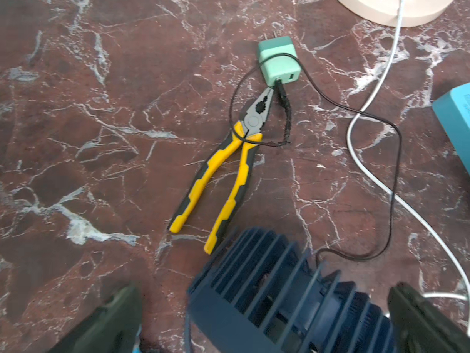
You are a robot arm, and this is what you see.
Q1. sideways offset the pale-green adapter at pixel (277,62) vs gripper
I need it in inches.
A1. right 0.6

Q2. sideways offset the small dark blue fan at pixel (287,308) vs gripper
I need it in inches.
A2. right 0.5

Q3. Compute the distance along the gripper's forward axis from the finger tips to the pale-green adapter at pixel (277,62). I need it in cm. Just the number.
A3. 24.3

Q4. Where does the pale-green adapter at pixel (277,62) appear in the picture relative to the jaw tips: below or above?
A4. above

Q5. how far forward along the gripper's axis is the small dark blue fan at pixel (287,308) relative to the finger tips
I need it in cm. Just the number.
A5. 2.3

